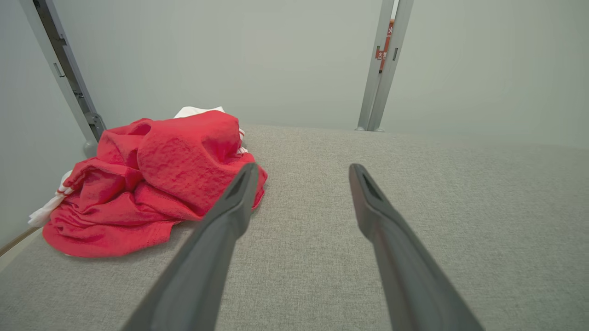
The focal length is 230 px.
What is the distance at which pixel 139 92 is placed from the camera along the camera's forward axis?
0.761 meters

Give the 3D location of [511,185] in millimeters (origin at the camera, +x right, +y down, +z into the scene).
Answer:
(334, 41, 332)

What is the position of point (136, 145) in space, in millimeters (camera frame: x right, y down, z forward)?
(-166, -13, 232)

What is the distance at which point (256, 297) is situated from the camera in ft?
0.655

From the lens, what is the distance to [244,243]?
0.239 m

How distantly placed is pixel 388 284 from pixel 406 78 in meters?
0.752

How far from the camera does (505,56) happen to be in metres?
0.627

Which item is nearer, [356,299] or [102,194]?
[356,299]

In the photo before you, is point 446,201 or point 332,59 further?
point 332,59

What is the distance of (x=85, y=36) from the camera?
66.5 centimetres

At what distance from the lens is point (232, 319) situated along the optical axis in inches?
7.34

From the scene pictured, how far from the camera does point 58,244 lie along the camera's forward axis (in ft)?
0.722

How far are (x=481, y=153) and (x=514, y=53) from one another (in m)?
0.464

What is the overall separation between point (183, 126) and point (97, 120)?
86.2cm

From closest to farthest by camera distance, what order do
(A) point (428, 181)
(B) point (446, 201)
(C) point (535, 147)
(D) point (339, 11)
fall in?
(B) point (446, 201) → (A) point (428, 181) → (C) point (535, 147) → (D) point (339, 11)

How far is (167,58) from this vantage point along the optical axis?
0.694 meters

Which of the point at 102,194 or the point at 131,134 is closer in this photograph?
the point at 102,194

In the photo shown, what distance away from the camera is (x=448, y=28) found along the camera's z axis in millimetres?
603

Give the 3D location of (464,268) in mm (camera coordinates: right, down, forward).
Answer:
(174, 112, 222)

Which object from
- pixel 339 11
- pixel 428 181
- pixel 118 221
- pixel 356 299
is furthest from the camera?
pixel 339 11

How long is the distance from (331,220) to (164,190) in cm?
18.7

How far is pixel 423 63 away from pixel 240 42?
1.790 ft

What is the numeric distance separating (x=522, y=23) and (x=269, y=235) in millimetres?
866
